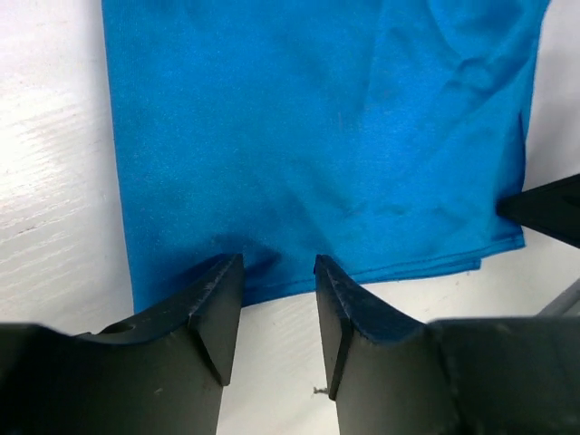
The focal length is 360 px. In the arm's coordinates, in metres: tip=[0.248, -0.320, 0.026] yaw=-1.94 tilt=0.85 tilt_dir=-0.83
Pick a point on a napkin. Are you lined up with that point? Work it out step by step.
Napkin: pixel (309, 135)
Going straight down, the gripper lands at: (261, 252)
Offset right in the picture ≈ 0.025 m
Offset up in the picture ≈ 0.054 m
Picture right, in the arm's axes = (cos(yaw), sin(yaw)) = (cos(-1.94), sin(-1.94)) = (-0.361, -0.933)
Picture up, in the arm's axes = (-sin(yaw), cos(yaw)) = (0.933, -0.361)
Move = offset right × picture right + offset up × picture up = 0.025 × (-0.361, -0.933) + 0.054 × (0.933, -0.361) = (0.041, -0.043) m
Target = tip + move = (0.248, -0.320) + (0.041, -0.043) = (0.289, -0.363) m
Distance to move = √(0.041² + (-0.043)²) = 0.059 m
Lined up (within 0.02 m)? 0.059 ≥ 0.02, so no
